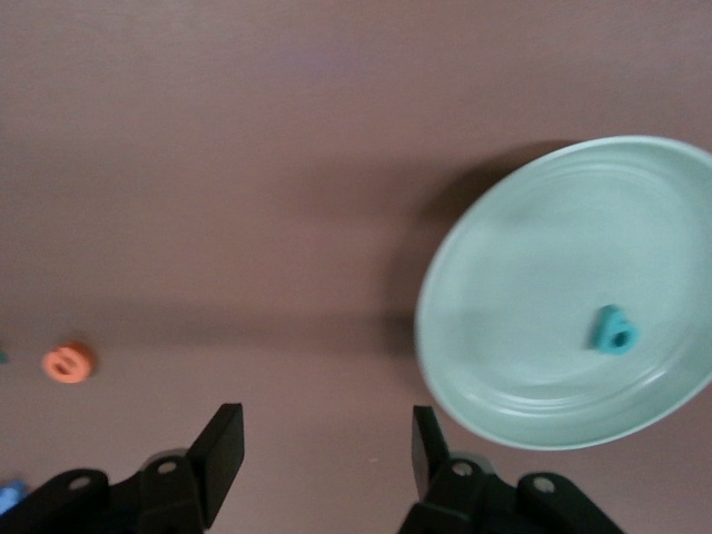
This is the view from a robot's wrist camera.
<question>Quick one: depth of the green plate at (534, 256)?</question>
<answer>approx. 0.253 m</answer>
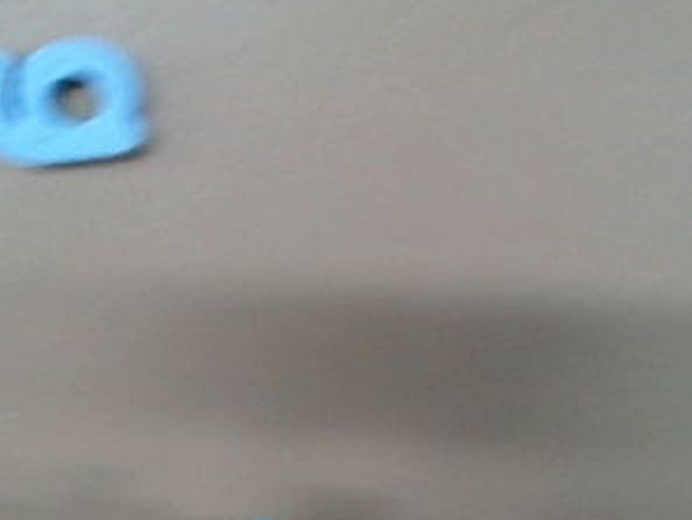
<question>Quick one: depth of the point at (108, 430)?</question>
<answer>approx. 0.197 m</answer>
